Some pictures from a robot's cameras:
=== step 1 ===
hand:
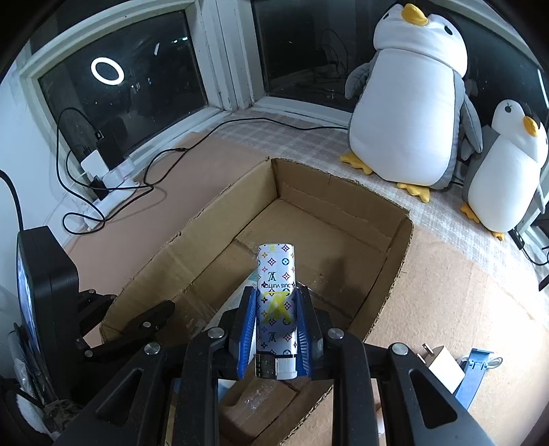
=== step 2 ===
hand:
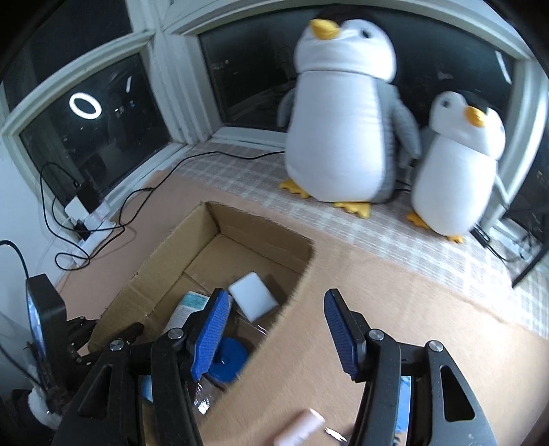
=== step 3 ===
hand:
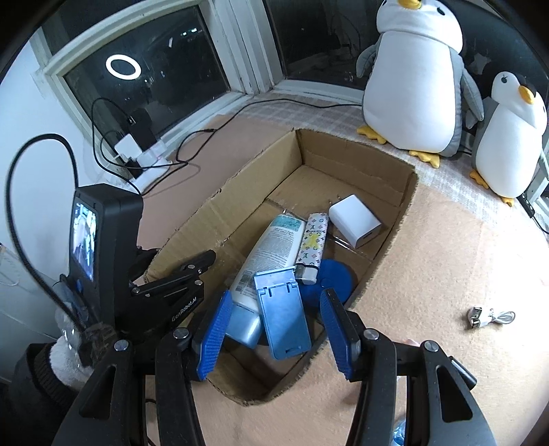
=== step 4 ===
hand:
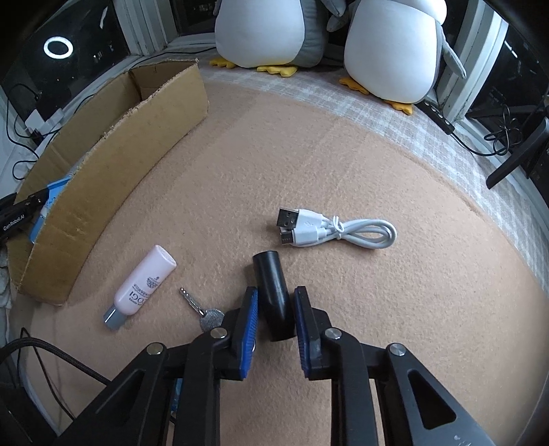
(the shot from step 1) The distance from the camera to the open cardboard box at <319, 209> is 0.234 m.
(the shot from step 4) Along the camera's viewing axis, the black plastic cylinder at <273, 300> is 0.108 m out.
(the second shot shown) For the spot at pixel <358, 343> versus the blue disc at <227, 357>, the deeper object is the blue disc at <227, 357>.
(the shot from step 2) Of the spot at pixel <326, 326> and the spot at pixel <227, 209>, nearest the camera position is the spot at pixel <326, 326>.
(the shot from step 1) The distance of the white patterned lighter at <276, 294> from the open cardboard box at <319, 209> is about 0.147 m.
